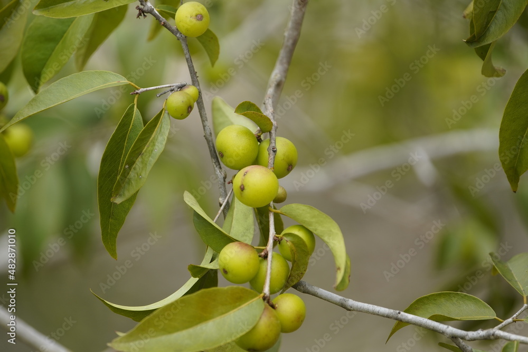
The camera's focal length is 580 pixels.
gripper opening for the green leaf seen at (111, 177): 19mm
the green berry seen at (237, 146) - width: 20mm
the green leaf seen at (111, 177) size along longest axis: 66mm
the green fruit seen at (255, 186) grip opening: 18mm
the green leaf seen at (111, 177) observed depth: 260mm
